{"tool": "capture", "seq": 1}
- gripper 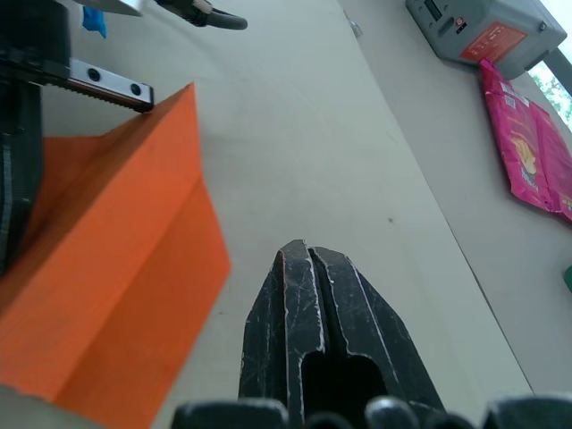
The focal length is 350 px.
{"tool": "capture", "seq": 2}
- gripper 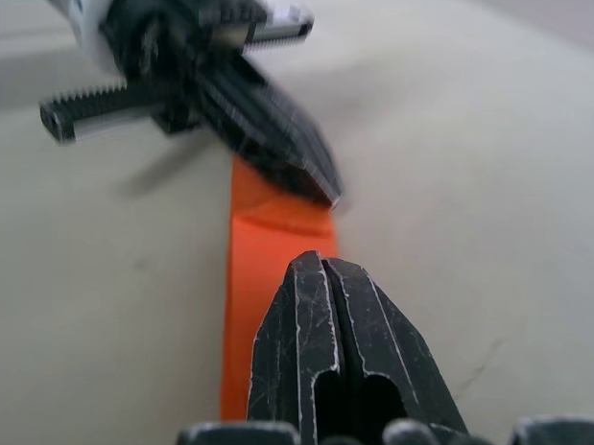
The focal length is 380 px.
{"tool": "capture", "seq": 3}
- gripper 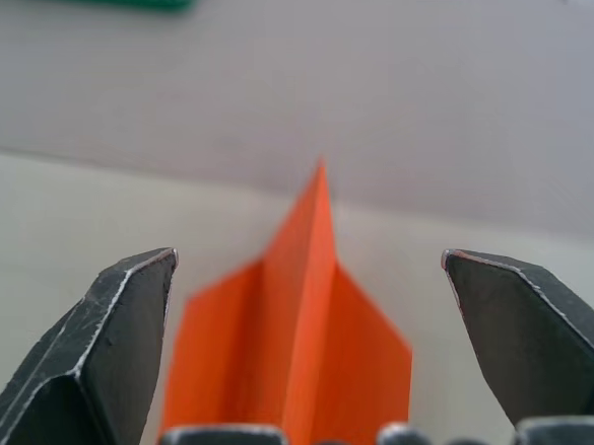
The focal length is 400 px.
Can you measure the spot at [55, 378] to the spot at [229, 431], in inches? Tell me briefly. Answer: Straight line: 1.0 in.
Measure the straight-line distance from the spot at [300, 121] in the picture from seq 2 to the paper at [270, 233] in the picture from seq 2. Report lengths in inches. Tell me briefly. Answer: 1.8 in or so.
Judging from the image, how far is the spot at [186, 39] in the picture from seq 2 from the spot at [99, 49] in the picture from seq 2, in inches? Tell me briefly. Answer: approx 1.7 in
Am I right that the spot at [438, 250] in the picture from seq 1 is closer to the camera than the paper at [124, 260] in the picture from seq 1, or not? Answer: no
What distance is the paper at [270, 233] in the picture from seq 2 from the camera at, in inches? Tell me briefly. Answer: Maybe 5.1 in.
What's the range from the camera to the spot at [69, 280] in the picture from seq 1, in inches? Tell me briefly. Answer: 4.2 in, roughly.
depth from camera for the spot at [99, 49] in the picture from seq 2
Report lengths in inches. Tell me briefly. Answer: Estimated at 5.8 in.
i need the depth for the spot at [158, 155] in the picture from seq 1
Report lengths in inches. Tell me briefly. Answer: About 5.5 in.
